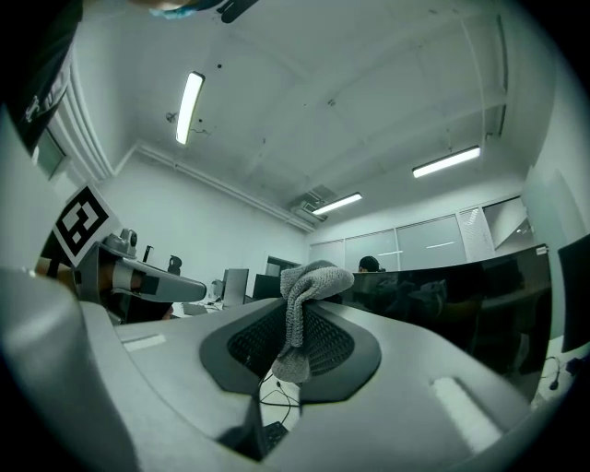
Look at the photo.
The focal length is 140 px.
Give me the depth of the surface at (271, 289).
Relative to the camera, the surface at (271, 289) sits at a depth of 3.7 feet.
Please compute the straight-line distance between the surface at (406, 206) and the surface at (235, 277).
The distance separating the surface at (406, 206) and the surface at (235, 277) is roughly 10.1 feet.
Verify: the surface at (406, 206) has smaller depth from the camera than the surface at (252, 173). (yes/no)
Yes.
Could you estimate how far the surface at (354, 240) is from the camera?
Along the camera's viewing axis, the surface at (354, 240) is 9.9 feet out.
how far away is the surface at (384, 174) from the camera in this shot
The surface at (384, 174) appears at a camera distance of 9.1 feet.
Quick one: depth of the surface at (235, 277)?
Looking through the camera, the surface at (235, 277) is about 2.9 feet away.
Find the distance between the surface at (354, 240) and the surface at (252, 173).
In the real scene, the surface at (354, 240) and the surface at (252, 173) are separated by 9.5 feet, point to point.
